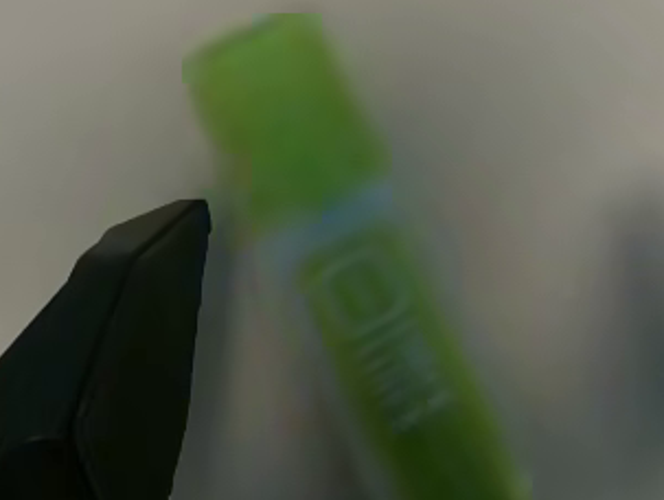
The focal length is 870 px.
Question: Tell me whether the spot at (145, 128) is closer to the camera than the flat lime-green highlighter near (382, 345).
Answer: No

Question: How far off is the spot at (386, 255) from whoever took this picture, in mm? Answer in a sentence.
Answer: The distance from the camera to the spot at (386, 255) is 134 mm.

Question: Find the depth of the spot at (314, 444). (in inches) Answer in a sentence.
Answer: Seen from the camera, the spot at (314, 444) lies at a depth of 5.5 in.

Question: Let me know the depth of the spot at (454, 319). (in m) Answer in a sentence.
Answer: The depth of the spot at (454, 319) is 0.140 m.

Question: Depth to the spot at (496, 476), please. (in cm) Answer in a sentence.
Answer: The spot at (496, 476) has a depth from the camera of 12.6 cm.

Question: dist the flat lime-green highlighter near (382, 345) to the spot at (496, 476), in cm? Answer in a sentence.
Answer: distance from the flat lime-green highlighter near (382, 345) to the spot at (496, 476) is roughly 2.5 cm

